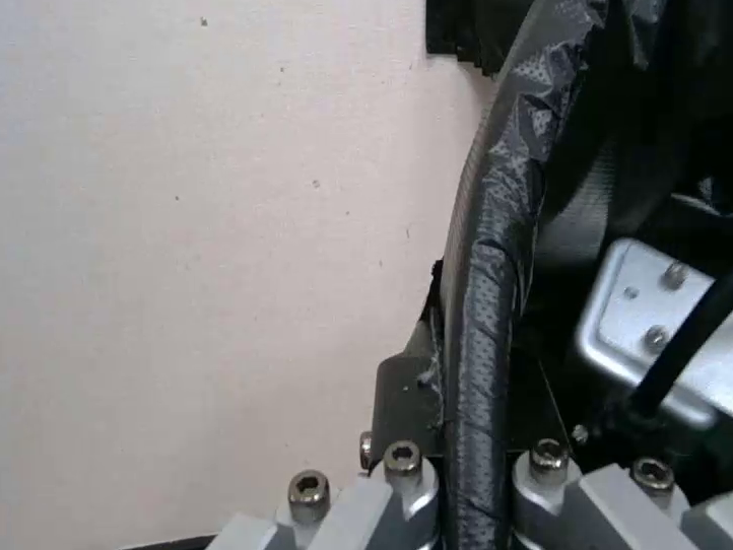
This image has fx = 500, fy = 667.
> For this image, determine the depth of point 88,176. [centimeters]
40.6 centimeters.
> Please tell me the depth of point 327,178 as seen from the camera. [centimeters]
42.0 centimeters.
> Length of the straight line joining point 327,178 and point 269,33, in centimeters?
9.3 centimeters.
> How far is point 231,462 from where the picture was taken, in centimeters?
50.4 centimeters.
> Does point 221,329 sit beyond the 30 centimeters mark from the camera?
Yes.
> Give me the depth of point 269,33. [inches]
15.0 inches.
